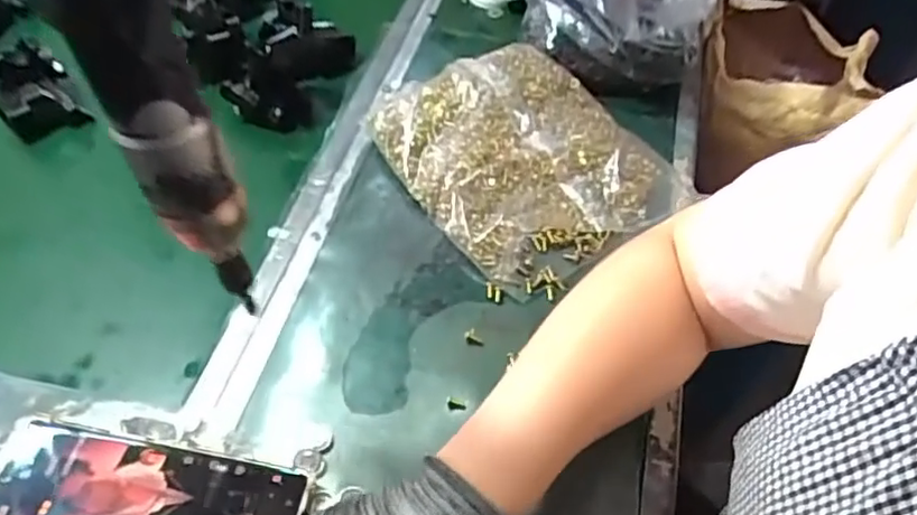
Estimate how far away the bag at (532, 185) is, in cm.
58.5
